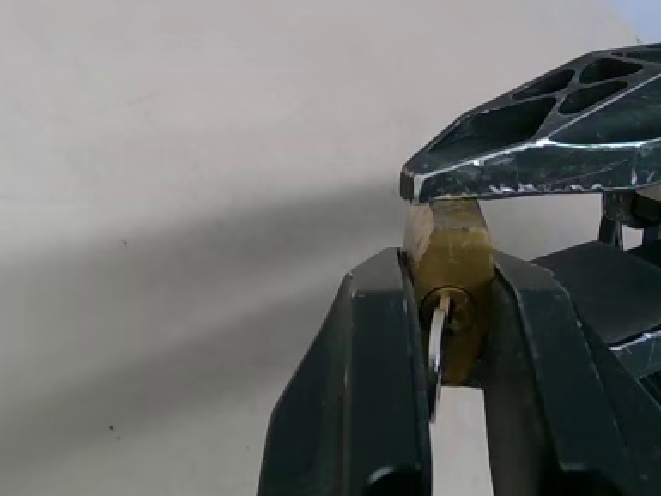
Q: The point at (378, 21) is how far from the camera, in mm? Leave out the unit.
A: 299
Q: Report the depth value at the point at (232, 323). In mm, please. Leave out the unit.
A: 190
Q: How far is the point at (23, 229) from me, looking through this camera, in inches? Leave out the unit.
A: 6.5
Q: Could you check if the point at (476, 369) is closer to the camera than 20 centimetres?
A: yes
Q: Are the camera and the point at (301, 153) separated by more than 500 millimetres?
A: no
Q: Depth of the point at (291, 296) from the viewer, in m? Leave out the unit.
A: 0.207
